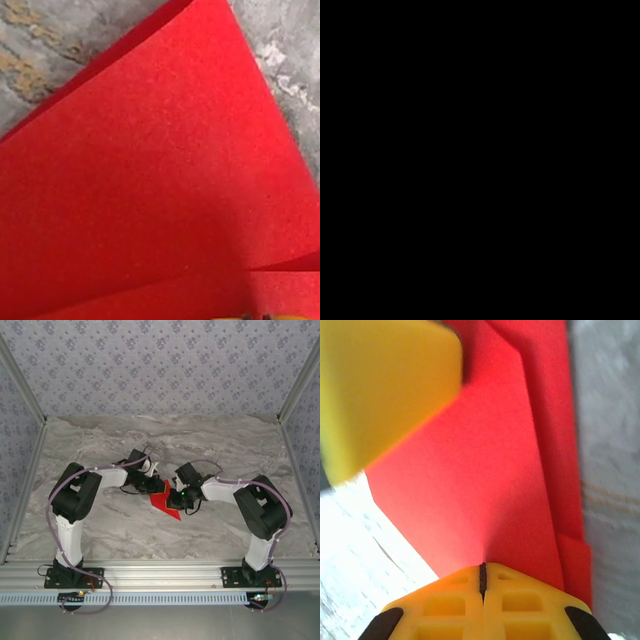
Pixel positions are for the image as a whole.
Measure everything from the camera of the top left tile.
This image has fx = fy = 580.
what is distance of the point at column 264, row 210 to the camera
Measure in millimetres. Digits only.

92

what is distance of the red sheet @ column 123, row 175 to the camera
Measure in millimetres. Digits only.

75

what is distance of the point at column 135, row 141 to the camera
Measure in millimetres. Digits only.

75

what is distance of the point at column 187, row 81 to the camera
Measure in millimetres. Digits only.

78

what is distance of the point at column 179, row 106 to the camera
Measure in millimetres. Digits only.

78

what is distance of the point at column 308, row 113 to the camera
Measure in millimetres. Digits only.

100

